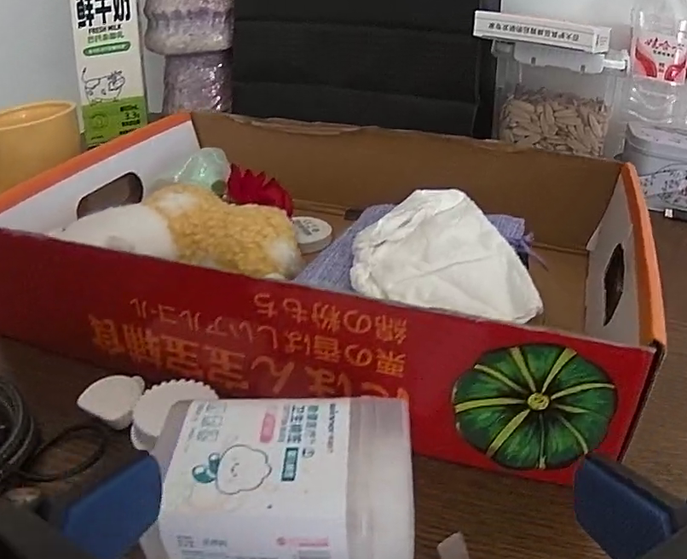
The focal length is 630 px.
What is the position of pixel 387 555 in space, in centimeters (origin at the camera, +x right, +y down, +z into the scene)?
(1.2, 7.8, 16.8)

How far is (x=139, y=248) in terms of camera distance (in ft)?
0.973

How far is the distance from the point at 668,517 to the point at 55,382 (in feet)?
0.907

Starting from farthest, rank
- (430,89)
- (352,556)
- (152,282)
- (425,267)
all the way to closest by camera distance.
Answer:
(430,89), (425,267), (152,282), (352,556)

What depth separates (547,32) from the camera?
1.430ft

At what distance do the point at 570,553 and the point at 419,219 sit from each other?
0.177m

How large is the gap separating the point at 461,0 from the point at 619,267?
0.317m

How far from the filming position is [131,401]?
0.256 metres

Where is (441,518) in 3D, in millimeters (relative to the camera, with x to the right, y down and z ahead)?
(35, 87, 218)

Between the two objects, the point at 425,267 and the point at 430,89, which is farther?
the point at 430,89

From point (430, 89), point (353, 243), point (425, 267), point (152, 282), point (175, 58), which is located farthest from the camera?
point (175, 58)

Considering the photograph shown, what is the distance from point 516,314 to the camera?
10.17 inches

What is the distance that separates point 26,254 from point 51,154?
0.773 feet

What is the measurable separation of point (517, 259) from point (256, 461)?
6.49 inches

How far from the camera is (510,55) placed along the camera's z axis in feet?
1.693

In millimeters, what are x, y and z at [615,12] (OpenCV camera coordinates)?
(271, -273, 559)

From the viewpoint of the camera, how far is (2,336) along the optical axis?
0.319 metres

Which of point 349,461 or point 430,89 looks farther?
point 430,89

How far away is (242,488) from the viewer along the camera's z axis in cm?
17.5

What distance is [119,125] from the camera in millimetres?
648

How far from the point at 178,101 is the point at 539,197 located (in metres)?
0.435

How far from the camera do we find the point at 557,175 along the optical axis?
39.2 cm
